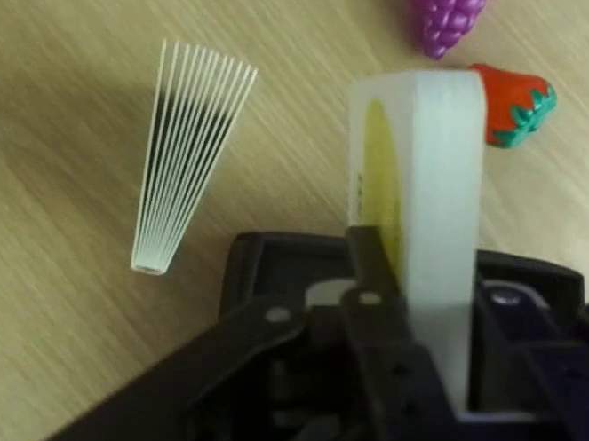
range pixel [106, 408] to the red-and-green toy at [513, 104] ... 0.30 m
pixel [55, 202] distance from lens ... 0.33 m
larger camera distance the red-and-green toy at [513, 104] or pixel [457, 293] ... the red-and-green toy at [513, 104]
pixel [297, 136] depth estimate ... 0.36 m
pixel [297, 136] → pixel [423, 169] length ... 0.24 m
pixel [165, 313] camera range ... 0.34 m
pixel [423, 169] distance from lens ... 0.12 m
